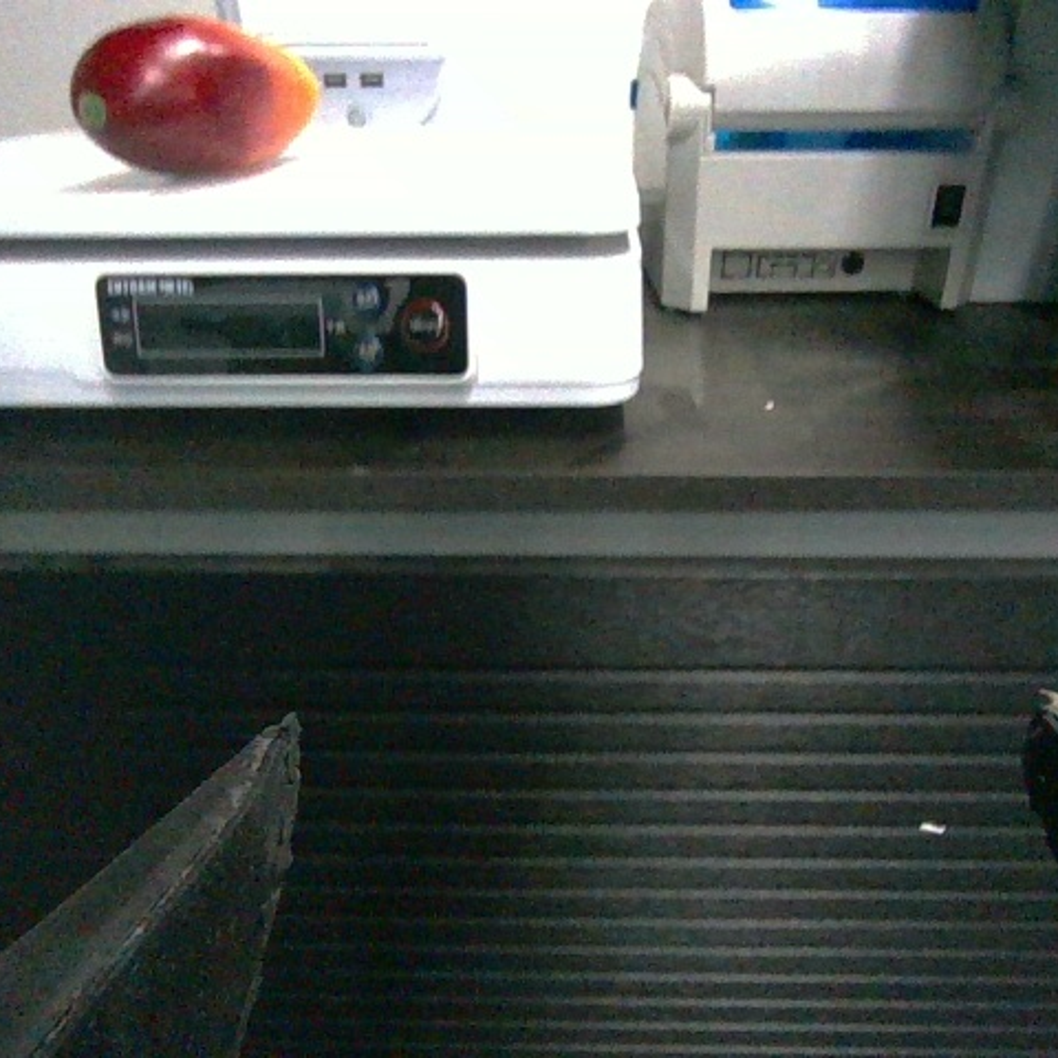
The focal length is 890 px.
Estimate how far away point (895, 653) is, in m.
0.353
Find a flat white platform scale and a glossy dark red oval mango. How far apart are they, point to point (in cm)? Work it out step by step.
Flat white platform scale: pixel (243, 289), depth ≈ 30.8 cm
Glossy dark red oval mango: pixel (195, 95), depth ≈ 32.7 cm
Gap in the image plane ≈ 8.2 cm
Depth gap = 32.7 - 30.8 = 1.9 cm
Total distance = √(gap in the image plane² + depth gap²) = √(8.2² + 1.9²) = 8.4 cm
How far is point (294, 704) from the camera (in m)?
0.365
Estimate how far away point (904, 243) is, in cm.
47.3
